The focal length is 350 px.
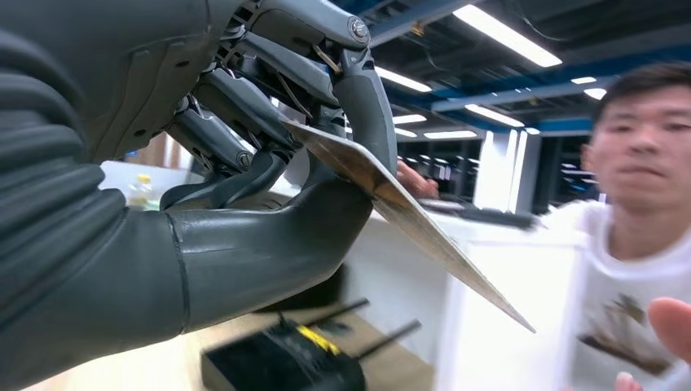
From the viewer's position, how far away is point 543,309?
0.360 m

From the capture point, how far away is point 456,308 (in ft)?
0.975

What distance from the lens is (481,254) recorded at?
302mm

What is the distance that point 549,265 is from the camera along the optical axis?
1.170ft

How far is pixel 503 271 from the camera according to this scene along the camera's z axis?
320mm

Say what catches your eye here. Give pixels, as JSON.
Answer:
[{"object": "person", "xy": [644, 204]}, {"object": "card", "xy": [408, 221]}]

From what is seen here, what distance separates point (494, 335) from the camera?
1.063 ft

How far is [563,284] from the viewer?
0.374 metres
